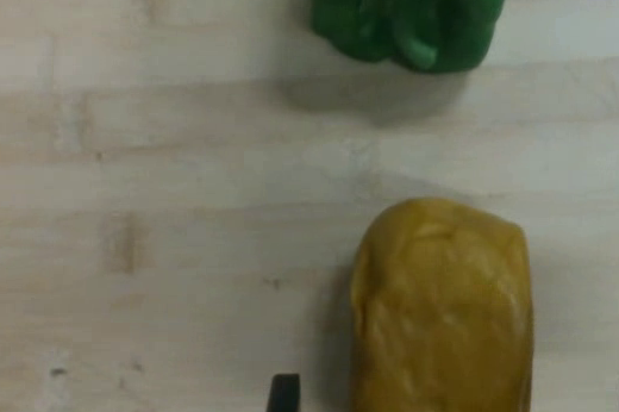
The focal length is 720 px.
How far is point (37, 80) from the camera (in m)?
0.271
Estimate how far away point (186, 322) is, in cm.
25.4
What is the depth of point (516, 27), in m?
0.265
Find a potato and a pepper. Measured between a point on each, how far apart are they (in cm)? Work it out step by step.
Potato: at (441, 343), depth ≈ 20.0 cm
Pepper: at (410, 17), depth ≈ 23.4 cm
Offset across the image ≈ 10.2 cm
Depth offset = 23.4 - 20.0 = 3.4 cm
Distance = √(offset across the image² + depth offset²) = √(10.2² + 3.4²) = 10.8 cm
